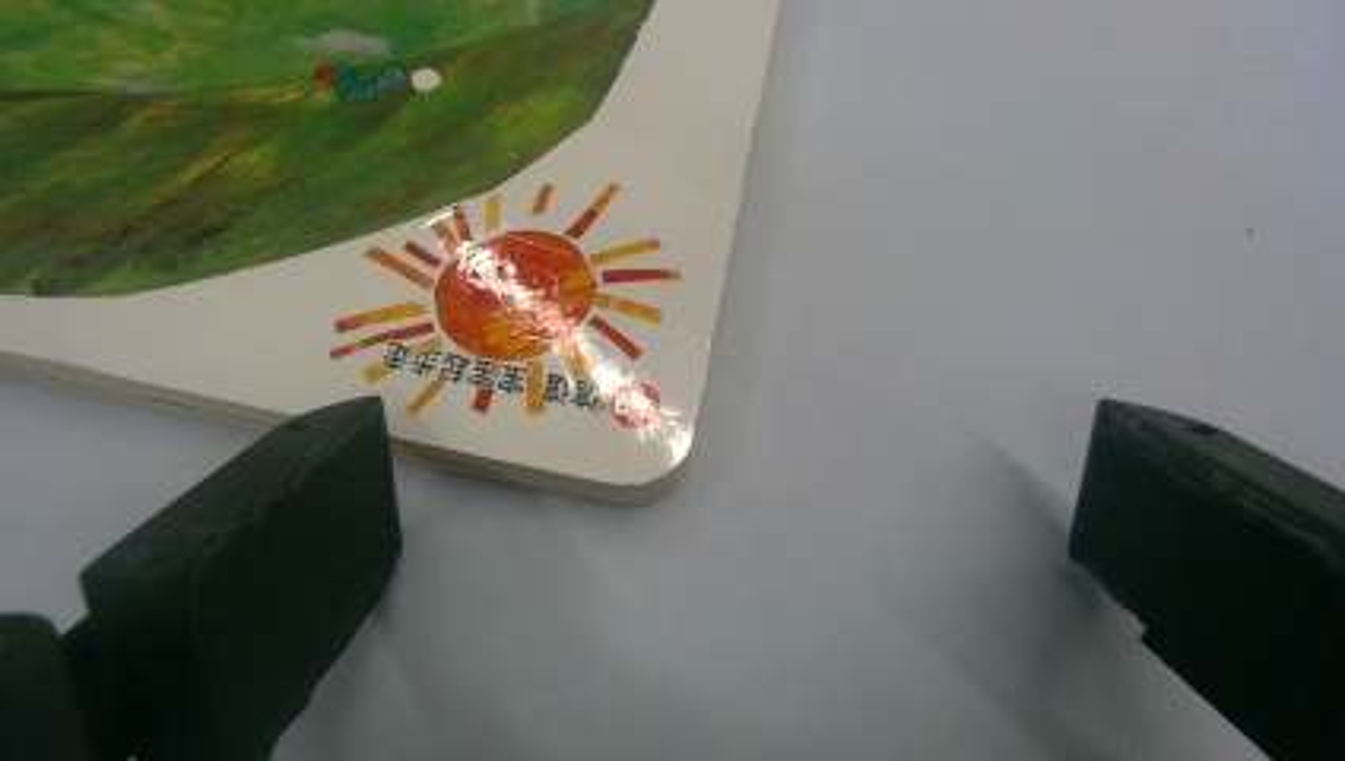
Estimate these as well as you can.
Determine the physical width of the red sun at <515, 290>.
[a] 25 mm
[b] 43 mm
[a] 25 mm

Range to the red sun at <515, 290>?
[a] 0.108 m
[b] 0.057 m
[a] 0.108 m

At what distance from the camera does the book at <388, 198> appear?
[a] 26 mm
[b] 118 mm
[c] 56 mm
[b] 118 mm

